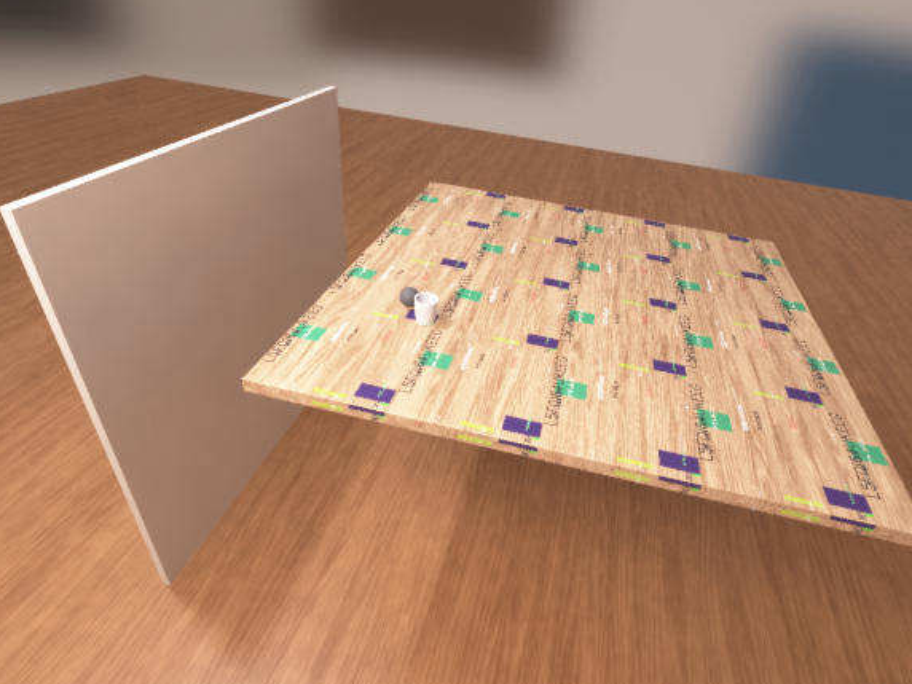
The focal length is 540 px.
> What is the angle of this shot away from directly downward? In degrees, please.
54 deg
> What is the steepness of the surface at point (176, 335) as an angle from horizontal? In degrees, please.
90 deg
